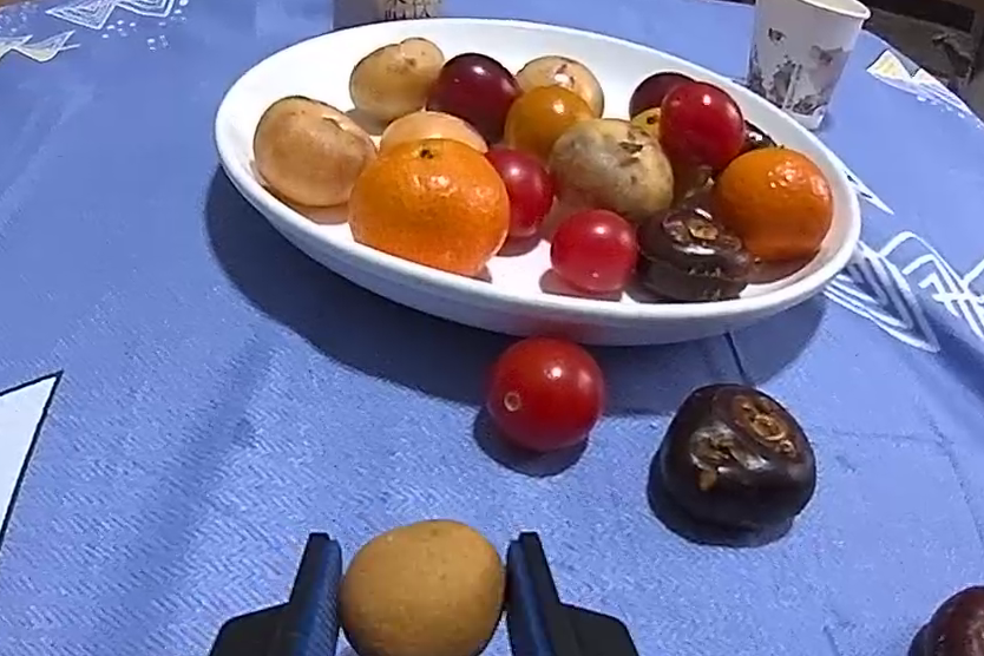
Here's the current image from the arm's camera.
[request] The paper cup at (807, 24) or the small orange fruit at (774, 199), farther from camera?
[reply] the paper cup
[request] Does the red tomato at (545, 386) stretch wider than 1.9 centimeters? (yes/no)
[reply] yes
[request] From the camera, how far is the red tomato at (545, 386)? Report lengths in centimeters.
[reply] about 17.8 centimeters
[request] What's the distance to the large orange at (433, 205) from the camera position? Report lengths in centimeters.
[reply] about 19.9 centimeters
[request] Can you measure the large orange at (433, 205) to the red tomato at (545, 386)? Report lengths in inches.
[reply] about 2.4 inches
